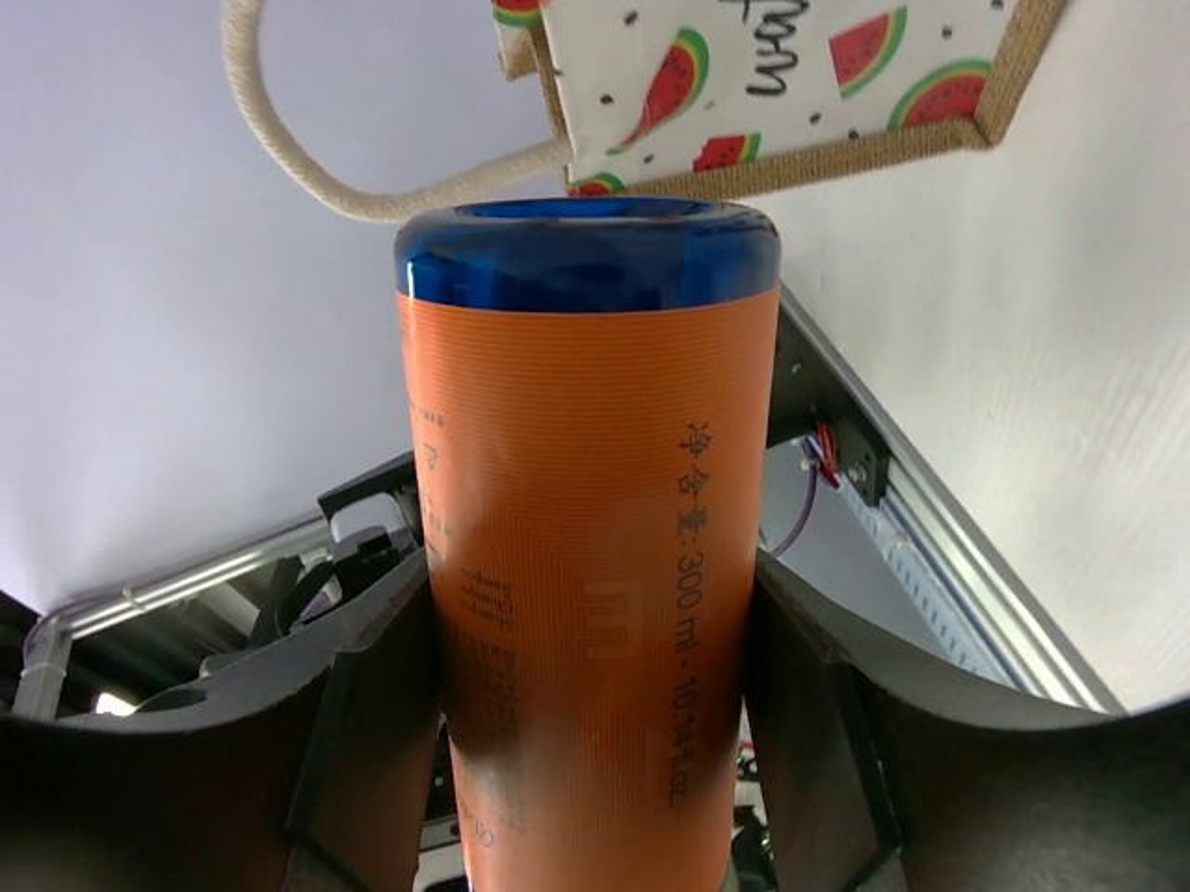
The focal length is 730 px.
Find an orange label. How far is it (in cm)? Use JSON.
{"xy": [588, 445], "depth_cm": 8.8}
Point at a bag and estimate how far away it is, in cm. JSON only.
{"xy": [726, 101], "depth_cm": 24.0}
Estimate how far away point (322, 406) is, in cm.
82.8
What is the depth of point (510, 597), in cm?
9.7
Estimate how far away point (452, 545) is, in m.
0.101
